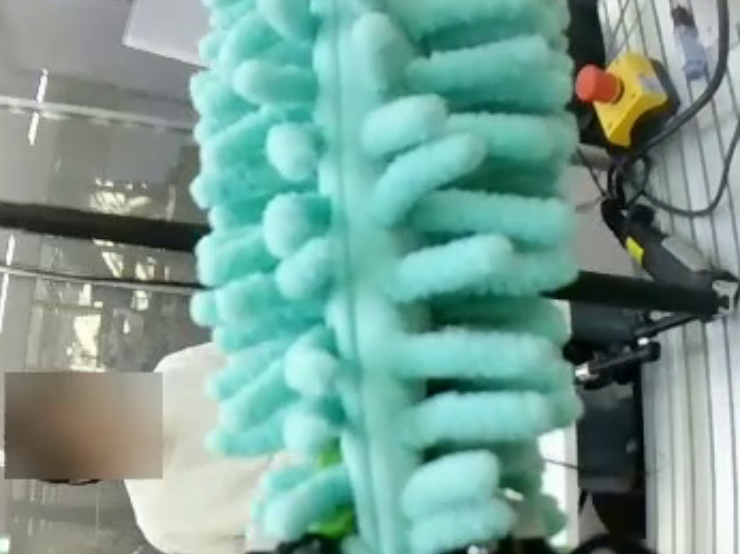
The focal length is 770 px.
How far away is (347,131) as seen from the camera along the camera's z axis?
0.351 ft

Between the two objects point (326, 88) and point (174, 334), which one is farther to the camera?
point (174, 334)

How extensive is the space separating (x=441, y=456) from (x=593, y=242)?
814mm

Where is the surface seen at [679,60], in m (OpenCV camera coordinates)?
(0.342, -0.235, 0.778)

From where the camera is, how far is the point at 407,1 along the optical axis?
110 millimetres

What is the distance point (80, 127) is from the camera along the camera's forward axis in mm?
2710

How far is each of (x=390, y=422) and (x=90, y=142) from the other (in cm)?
286.1

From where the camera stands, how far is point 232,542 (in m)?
1.493

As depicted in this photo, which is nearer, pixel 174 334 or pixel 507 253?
pixel 507 253

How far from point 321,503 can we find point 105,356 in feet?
8.345

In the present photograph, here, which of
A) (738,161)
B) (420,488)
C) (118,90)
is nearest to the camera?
(420,488)

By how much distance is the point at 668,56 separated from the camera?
79.7 centimetres

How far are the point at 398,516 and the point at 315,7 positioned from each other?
74 millimetres

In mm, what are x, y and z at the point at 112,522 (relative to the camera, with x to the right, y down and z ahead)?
(-846, 820, 2359)

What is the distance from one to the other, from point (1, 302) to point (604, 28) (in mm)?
2172

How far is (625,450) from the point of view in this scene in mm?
761

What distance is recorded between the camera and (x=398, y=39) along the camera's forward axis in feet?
0.349

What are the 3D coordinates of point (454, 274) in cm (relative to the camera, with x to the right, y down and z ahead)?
(1.1, 0.0, 10.3)

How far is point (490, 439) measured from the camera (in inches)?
4.13

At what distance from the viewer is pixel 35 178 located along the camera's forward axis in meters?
2.586

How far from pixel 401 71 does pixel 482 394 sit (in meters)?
0.047

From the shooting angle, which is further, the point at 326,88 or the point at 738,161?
the point at 738,161

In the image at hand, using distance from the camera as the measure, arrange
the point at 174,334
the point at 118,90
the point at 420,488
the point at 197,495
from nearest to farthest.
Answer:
the point at 420,488 < the point at 197,495 < the point at 174,334 < the point at 118,90
